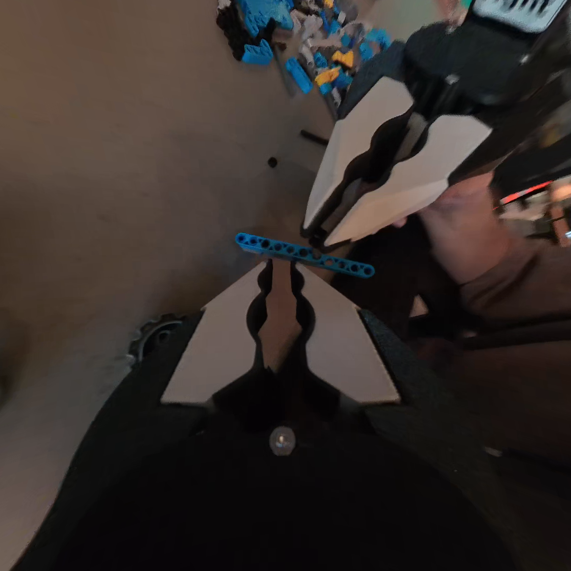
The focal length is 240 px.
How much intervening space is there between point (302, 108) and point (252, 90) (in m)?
0.057

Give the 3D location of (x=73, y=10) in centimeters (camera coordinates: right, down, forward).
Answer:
(-11.6, -15.0, 13.1)

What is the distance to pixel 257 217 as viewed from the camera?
0.183m

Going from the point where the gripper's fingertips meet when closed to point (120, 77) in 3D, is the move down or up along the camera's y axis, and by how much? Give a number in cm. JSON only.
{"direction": "up", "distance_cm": 10.7}

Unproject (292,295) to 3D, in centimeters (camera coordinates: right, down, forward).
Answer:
(0.5, 0.8, 19.1)

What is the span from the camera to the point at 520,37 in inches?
5.07

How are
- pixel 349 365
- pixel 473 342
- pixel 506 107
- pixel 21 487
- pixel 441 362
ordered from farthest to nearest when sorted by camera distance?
pixel 473 342
pixel 441 362
pixel 506 107
pixel 21 487
pixel 349 365

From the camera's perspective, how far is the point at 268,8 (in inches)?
8.55

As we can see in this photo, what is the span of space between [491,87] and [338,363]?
0.515 feet

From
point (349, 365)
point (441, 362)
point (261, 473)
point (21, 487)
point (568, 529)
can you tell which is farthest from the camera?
point (441, 362)

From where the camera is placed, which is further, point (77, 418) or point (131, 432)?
point (77, 418)

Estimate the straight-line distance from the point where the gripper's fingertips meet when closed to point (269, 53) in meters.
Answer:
0.197

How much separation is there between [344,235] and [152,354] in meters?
0.089

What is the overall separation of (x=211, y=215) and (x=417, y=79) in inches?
5.59

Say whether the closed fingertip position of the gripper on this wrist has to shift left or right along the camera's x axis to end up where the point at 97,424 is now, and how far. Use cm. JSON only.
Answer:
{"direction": "left", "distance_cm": 4.5}

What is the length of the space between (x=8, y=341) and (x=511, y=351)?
423mm

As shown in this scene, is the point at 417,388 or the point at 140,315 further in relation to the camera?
the point at 140,315

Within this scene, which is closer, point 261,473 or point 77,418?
point 261,473

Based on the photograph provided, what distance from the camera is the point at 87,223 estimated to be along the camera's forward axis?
12.1cm

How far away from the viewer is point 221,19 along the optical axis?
0.184 metres

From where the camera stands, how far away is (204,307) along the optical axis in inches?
3.77

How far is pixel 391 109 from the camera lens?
0.403ft

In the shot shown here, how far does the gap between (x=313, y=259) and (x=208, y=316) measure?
0.069 meters

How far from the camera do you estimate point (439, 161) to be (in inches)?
4.40

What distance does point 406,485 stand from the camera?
0.148 ft

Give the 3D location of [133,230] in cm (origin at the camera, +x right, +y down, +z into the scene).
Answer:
(-8.4, -3.0, 13.2)

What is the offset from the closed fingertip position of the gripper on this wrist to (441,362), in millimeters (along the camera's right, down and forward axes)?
(200, 113, 156)
